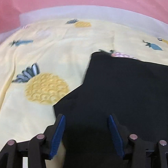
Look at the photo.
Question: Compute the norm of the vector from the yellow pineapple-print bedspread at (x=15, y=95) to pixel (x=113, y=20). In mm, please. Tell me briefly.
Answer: Somewhere around 827 millimetres.

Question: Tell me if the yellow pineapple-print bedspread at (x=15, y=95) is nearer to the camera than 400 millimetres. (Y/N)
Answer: Y

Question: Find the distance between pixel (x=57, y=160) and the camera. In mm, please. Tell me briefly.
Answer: Roughly 124 millimetres.

